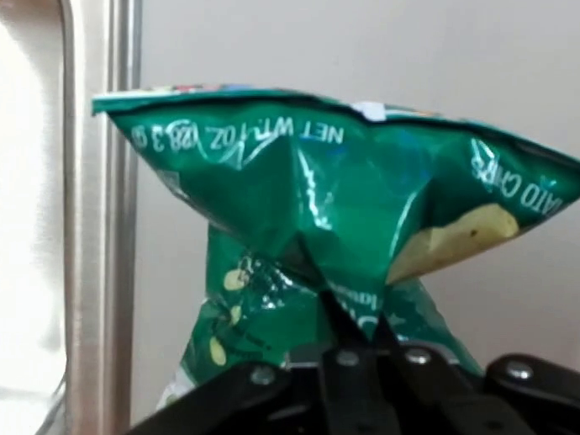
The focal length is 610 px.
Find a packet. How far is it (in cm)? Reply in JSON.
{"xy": [360, 193], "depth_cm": 13.9}
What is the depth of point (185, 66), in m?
0.268
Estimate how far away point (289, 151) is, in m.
0.139
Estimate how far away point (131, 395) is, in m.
0.323
